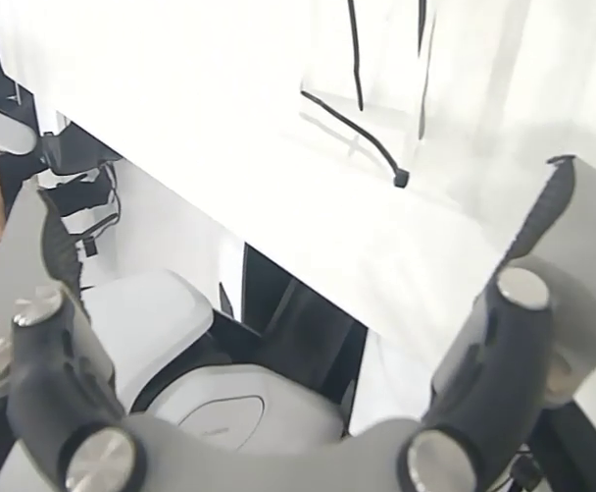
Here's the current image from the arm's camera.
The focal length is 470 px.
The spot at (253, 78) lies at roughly 23.0 cm from the camera.
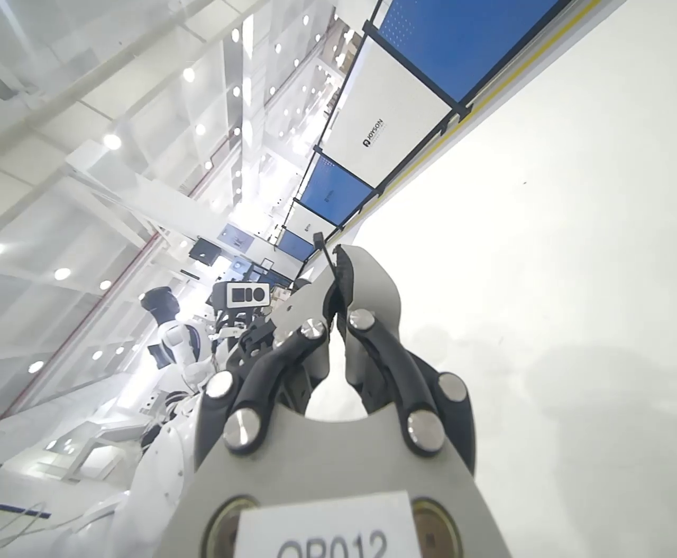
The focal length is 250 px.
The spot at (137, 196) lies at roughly 459.8 cm from the camera.
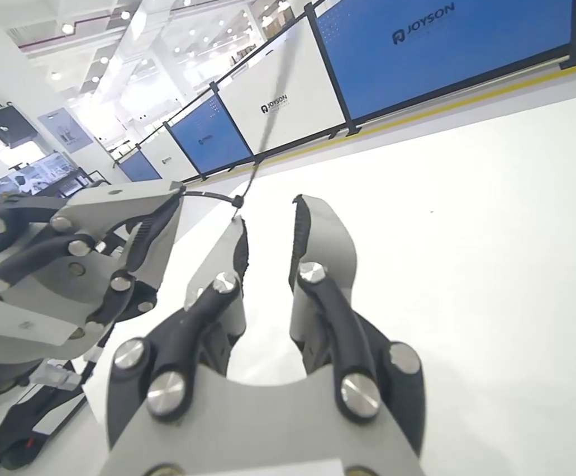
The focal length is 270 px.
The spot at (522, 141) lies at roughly 31.7 cm from the camera.
